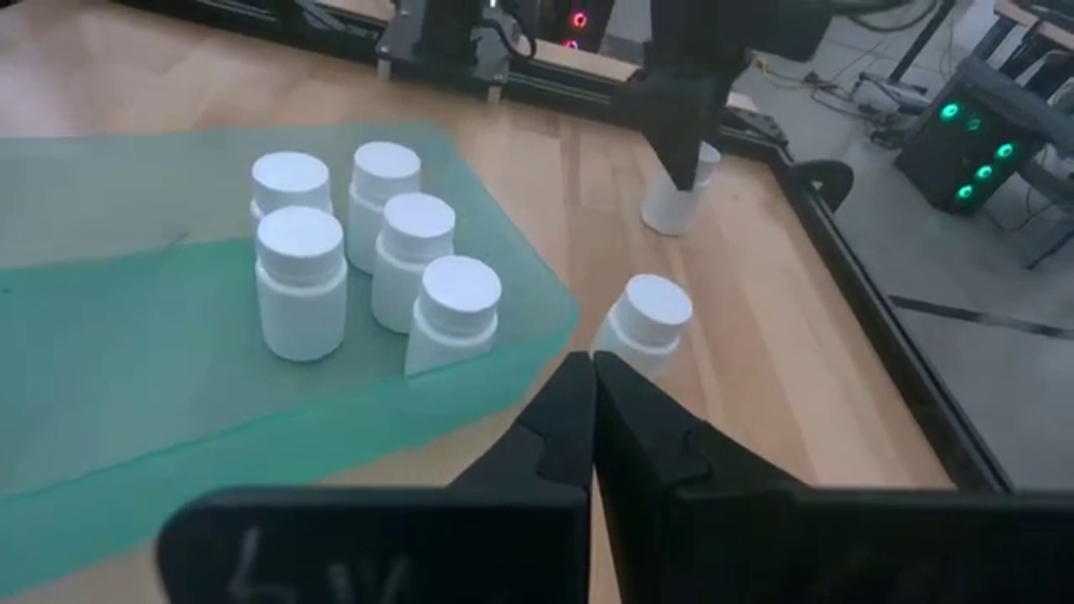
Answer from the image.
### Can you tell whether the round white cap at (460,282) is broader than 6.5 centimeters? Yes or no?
no

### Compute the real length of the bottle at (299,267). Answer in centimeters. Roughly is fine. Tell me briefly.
My estimate is 8 centimeters.

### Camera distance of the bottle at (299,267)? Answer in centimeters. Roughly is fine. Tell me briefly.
I'd say 24 centimeters.

